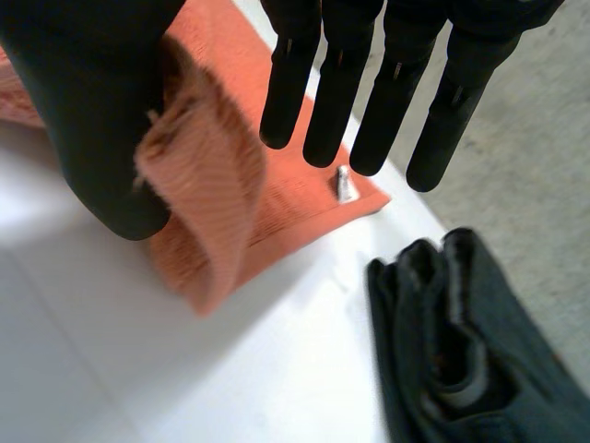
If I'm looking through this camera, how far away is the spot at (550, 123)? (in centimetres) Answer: Approx. 48.4 cm
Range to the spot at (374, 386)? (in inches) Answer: Approx. 8.0 in
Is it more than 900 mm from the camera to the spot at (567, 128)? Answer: No
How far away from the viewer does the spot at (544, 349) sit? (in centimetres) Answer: Approx. 27.3 cm
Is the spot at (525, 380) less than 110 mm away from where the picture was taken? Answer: No
